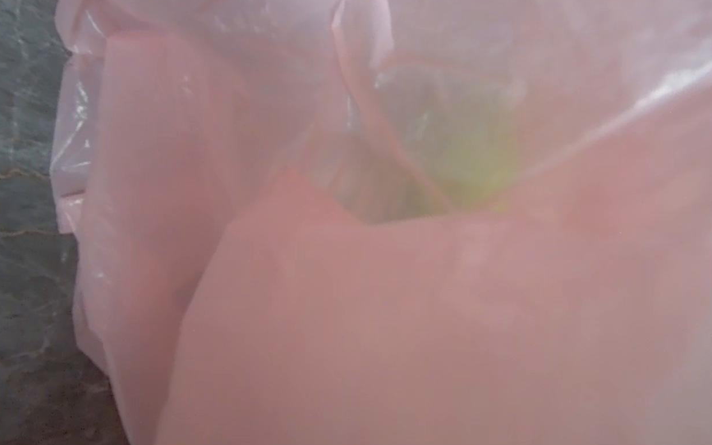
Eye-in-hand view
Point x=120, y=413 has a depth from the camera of 104mm.
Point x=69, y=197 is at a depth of 96mm.
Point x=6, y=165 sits 87mm from the camera.
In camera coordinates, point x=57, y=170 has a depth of 95mm.
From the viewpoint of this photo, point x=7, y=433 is 87mm away.
